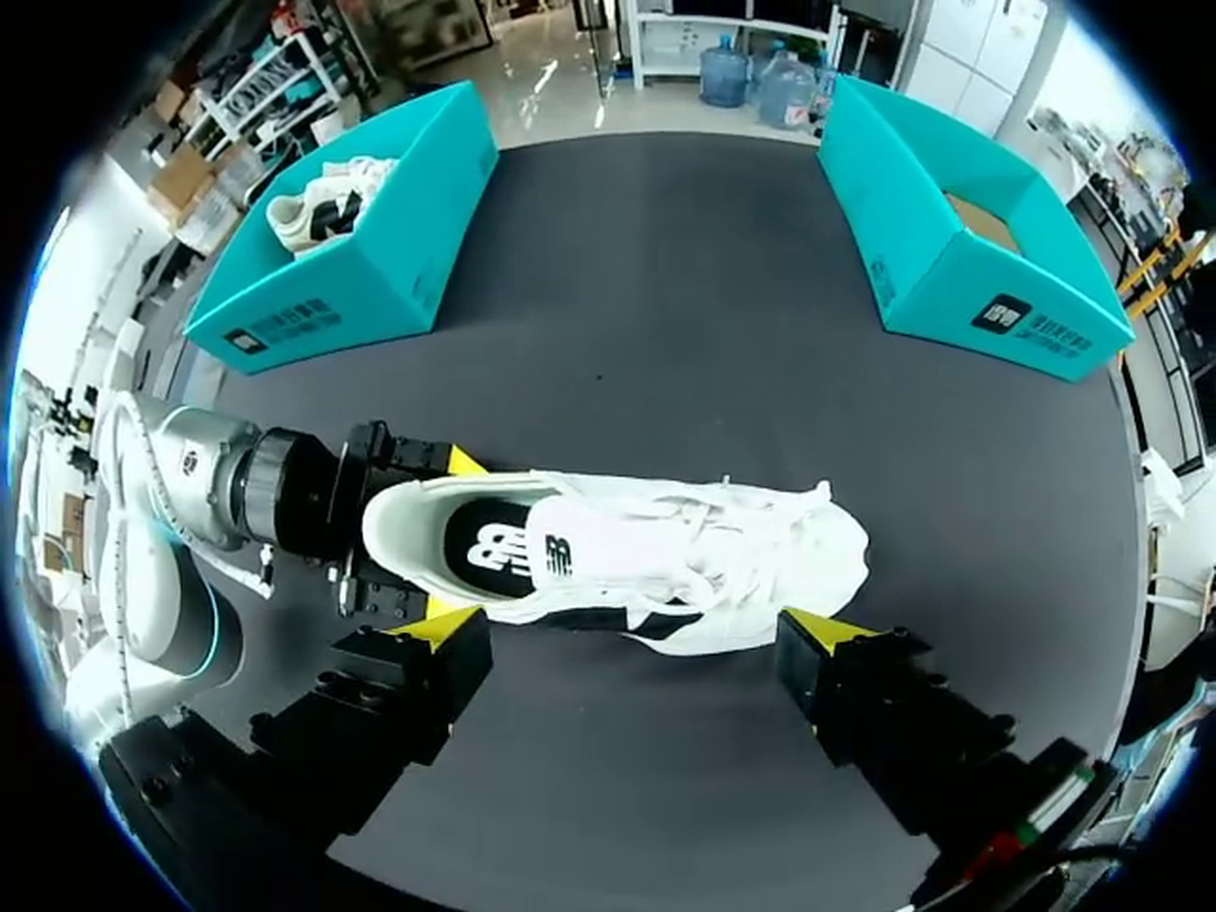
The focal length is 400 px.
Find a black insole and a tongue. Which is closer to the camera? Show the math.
Black insole: pixel (483, 536), depth ≈ 23.8 cm
Tongue: pixel (580, 542), depth ≈ 18.6 cm
Comparison: 18.6 < 23.8
Closer: tongue
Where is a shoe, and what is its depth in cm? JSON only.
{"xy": [686, 569], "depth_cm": 18.6}
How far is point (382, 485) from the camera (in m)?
0.236
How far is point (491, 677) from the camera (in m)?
0.255
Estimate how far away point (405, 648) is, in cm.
7.2
